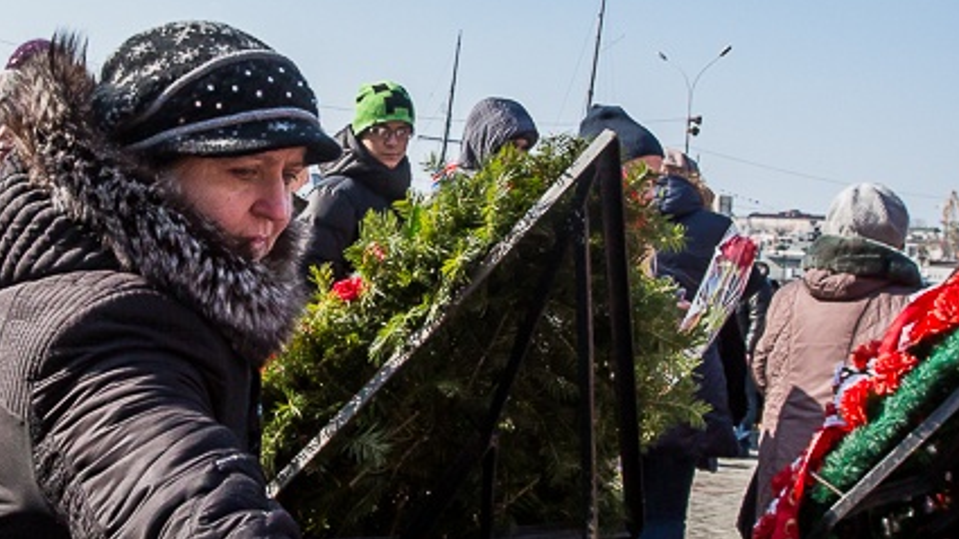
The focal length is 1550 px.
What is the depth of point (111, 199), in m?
1.44
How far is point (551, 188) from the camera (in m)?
1.87
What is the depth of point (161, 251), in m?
1.42
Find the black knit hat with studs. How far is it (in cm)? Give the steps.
Location: (208, 95)
Edges: (100, 82), (317, 111)
Size in the image = sqrt((317 - 100)^2 + (111 - 82)^2) = 219 px
Actual size ≈ 21.1 cm
Distance = focal length * actual size / size in the image = 1550 * 21.1 / 219 = 149.3 cm
